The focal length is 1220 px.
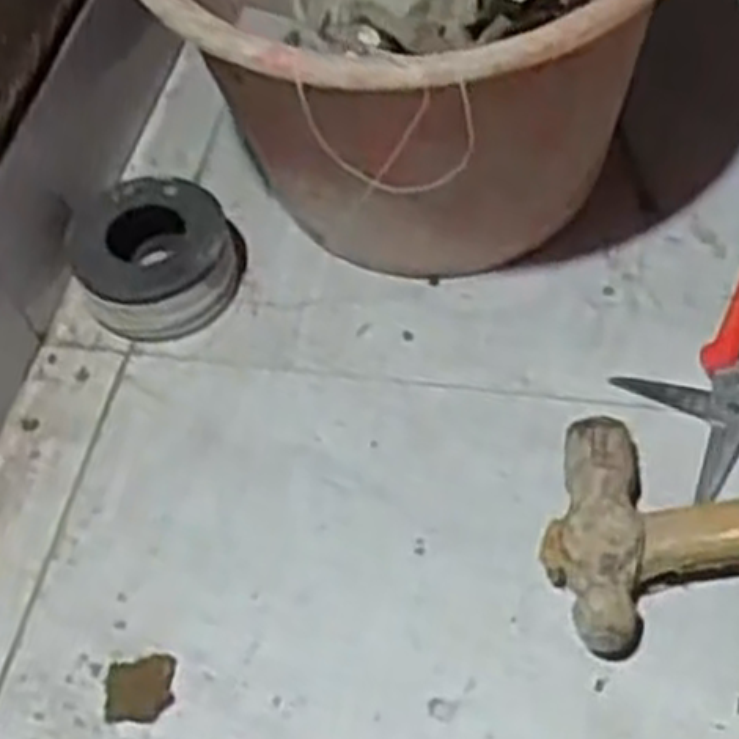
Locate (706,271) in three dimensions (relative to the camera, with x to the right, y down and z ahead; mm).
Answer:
(191, -56, 678)

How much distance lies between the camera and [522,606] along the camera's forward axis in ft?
1.873

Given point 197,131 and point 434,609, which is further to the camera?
point 197,131

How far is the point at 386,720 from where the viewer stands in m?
0.551

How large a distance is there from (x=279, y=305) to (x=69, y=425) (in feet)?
0.427

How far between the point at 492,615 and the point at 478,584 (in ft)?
0.060

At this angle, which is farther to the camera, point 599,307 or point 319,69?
point 599,307

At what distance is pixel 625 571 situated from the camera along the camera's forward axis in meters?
0.538

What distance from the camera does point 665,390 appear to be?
2.053 ft

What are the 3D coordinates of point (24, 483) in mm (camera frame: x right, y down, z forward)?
(-174, 58, 650)

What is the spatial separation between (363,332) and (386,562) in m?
0.145

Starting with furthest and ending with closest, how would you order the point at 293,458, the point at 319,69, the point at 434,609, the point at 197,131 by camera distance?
the point at 197,131
the point at 293,458
the point at 434,609
the point at 319,69

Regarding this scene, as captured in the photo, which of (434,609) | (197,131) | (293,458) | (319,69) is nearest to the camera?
(319,69)

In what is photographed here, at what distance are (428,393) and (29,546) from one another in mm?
212

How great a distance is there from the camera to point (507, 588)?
57.7 centimetres

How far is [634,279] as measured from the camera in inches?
26.66

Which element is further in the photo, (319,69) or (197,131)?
(197,131)

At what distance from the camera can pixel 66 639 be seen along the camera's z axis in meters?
0.594

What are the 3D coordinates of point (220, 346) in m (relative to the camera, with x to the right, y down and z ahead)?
(-0.081, -0.013, 0.689)

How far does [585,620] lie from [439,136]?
0.747ft

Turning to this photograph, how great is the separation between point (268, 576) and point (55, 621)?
10.1cm

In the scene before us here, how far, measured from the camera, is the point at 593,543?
1.788ft

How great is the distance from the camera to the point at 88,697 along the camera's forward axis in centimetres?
57.6
